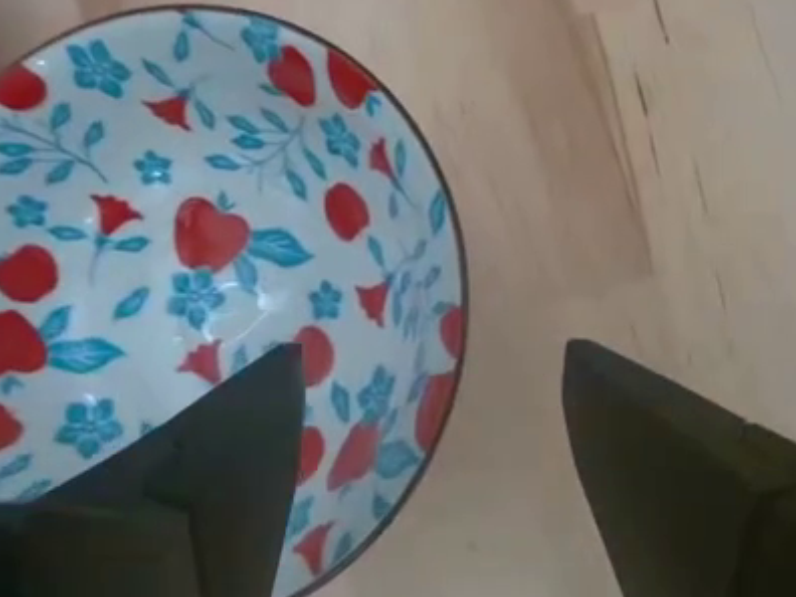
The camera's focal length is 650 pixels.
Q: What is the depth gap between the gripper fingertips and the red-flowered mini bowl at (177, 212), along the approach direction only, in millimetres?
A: approximately 66 millimetres
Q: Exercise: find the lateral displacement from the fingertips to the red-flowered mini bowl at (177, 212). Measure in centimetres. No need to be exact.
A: 6 centimetres left
